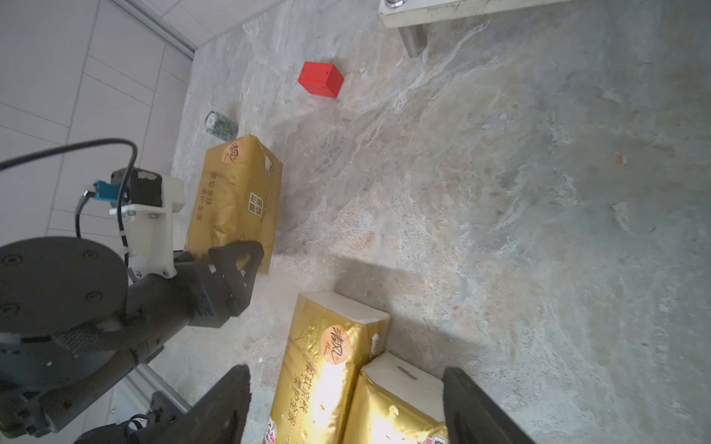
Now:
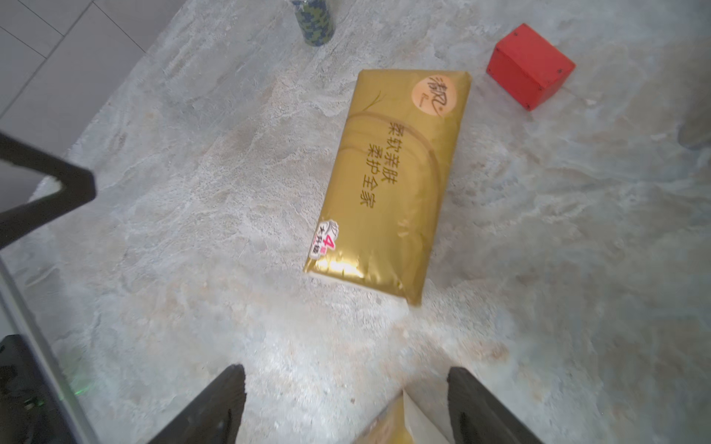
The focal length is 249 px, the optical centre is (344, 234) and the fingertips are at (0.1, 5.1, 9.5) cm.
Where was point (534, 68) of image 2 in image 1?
[317, 79]
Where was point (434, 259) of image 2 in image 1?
[323, 210]
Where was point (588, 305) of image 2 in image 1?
[401, 178]
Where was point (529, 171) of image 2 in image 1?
[348, 128]
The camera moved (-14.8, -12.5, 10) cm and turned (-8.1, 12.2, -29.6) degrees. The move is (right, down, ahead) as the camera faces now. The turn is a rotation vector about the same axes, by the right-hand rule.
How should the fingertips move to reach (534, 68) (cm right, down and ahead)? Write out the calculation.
Match in image 1: (317, 79)
Lens distortion: small
With the camera's turn undone = (317, 79) rotated by (8.1, -12.2, 29.6) degrees = (359, 18)
Parallax in x = 359 - 534 = -175 px
Pixels from centre = 359 - 344 = 15 px
Depth = (focal length * move right - pixels from centre * move ahead) / parallax = (249 * (-14.8) - 15 * 10) / (-175) = (-3685.2 - 150) / (-175) = -3835.2 / (-175) = 21.9 cm
Right of the camera ~ 16.7 cm
Down from the camera ~ -13.7 cm
Offset = (right, down, depth) - fingertips = (16.7, -13.7, 21.9) - (0.1, 5.1, 9.5) = (16.6, -18.8, 12.4) cm
Between the fingers? no
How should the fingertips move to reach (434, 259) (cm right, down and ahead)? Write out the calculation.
Match in image 1: (323, 210)
Lens distortion: small
With the camera's turn undone = (323, 210) rotated by (8.1, -12.2, 29.6) degrees = (294, 152)
Parallax in x = 294 - 434 = -140 px
Pixels from centre = 294 - 344 = -50 px
Depth = (focal length * move right - pixels from centre * move ahead) / parallax = (249 * (-14.8) - (-50) * 10) / (-140) = (-3685.2 - (-500)) / (-140) = -3185.2 / (-140) = 22.8 cm
Right of the camera = (x - centre x) * depth / focal length = (434 - 344) * 22.8 / 249 = 8.2 cm
Down from the camera = (y - centre y) * depth / focal length = (259 - 234) * 22.8 / 249 = 2.3 cm
Offset = (right, down, depth) - fingertips = (8.2, 2.3, 22.8) - (0.1, 5.1, 9.5) = (8.1, -2.8, 13.3) cm
Between the fingers? no
